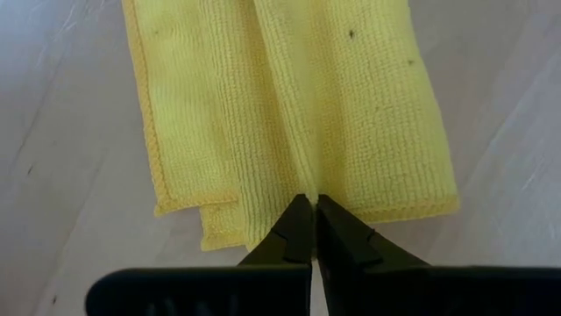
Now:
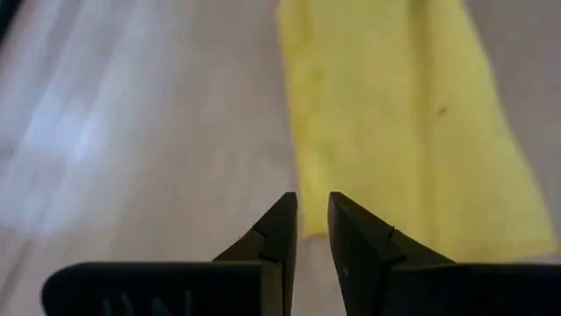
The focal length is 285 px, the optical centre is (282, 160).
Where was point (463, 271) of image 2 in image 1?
on the gripper
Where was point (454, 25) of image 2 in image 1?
out of view
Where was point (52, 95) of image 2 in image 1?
out of view
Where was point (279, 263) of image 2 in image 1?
on the gripper
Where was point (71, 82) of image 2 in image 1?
out of view
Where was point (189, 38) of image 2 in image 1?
out of view
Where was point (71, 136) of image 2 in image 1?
out of view
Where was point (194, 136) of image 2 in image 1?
out of view
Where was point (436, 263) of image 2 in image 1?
on the gripper
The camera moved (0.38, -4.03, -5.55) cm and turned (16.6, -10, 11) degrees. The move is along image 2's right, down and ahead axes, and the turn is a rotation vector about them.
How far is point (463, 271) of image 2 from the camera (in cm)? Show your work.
Same point in image 1: it moves with the camera, so can't triangulate
Depth ~ 3.5 cm
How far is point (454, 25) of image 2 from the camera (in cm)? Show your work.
Same point in image 1: out of view, so can't triangulate
Depth ~ 17.7 cm
